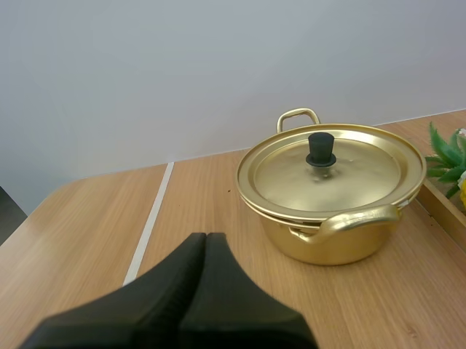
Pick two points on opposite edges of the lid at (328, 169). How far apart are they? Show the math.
Real size ≈ 16.8 cm
Edge pixels: (238, 189), (418, 151)
Apparent size = √((418 − 238)² + (189 − 151)²) = 184 px
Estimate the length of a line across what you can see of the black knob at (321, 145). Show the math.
Real size ≈ 3.2 cm
Edge pixels: (321, 132), (321, 166)
Apparent size = 166 − 132 = 34 px
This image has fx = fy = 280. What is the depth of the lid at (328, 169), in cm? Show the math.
Depth = focal length × real size ÷ apparent size = 280 × 16.8 ÷ 184 = 25.6 cm
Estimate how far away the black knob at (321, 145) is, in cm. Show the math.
Depth = focal length × real size ÷ apparent size = 280 × 3.2 ÷ 34 = 26.4 cm
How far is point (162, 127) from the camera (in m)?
0.47
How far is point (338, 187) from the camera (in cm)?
23.7
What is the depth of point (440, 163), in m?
0.29
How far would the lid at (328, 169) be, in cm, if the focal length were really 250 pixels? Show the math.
Depth = focal length × real size ÷ apparent size = 250 × 16.8 ÷ 184 = 22.8 cm
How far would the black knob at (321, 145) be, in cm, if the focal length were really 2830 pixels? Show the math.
Depth = focal length × real size ÷ apparent size = 2830 × 3.2 ÷ 34 = 266.4 cm
